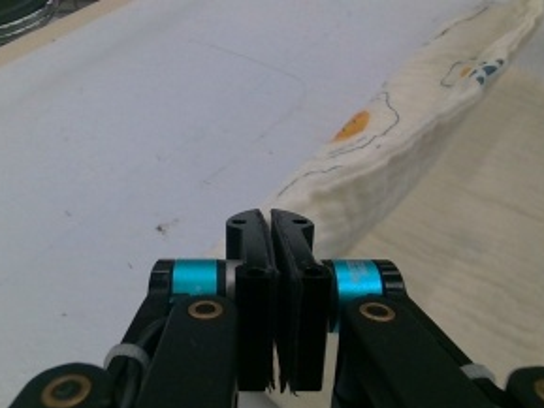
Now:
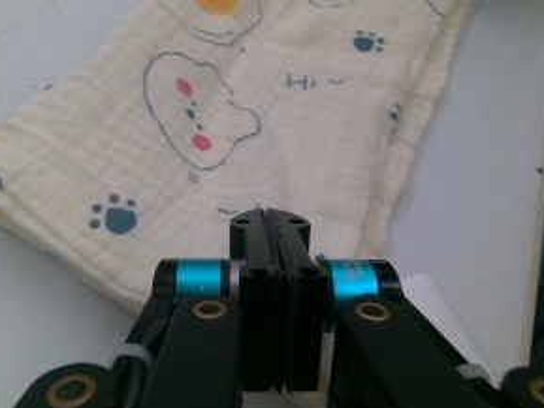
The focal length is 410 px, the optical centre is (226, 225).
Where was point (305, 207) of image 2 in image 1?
hidden
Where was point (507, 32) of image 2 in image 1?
out of view
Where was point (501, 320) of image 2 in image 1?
out of view
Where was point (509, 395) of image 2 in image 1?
on the gripper
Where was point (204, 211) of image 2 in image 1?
hidden
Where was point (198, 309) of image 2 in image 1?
on the gripper
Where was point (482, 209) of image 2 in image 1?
out of view
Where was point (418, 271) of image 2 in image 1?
out of view
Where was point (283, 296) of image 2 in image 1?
on the gripper
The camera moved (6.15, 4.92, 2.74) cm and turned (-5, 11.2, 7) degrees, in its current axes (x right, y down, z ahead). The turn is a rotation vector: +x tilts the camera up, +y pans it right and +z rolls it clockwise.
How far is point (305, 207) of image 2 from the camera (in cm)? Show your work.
Same point in image 1: hidden, so can't triangulate
Depth by eye ≈ 15.1 cm
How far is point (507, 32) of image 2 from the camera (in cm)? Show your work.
Same point in image 1: out of view, so can't triangulate
Depth by eye ≈ 22.8 cm
